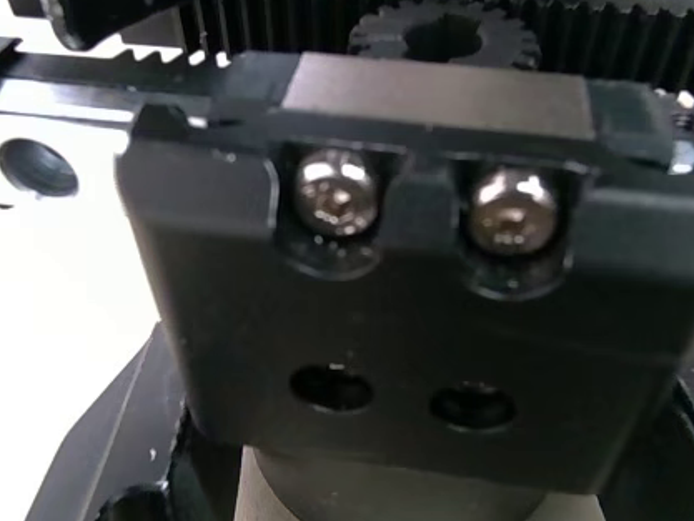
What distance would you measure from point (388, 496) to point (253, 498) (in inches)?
1.06

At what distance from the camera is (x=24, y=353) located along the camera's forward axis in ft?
0.341

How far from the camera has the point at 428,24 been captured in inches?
2.26

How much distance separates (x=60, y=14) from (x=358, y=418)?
0.039 meters

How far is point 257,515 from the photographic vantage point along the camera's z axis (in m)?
0.088

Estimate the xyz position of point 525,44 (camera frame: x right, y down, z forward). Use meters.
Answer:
(0.015, -0.018, 0.054)

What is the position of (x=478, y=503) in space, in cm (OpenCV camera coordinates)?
(1.4, 2.6, 7.1)

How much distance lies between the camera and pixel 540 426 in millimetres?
51

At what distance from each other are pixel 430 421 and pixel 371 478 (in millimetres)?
19

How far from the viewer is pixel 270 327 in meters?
0.048

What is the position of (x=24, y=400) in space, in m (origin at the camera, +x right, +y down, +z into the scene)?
(-0.048, 0.021, 0.098)

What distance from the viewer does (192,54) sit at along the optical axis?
6.8 centimetres

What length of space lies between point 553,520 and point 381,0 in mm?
69

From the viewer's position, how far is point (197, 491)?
0.064m

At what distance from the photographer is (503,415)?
5.2cm

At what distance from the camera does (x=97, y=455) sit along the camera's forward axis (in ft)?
0.196
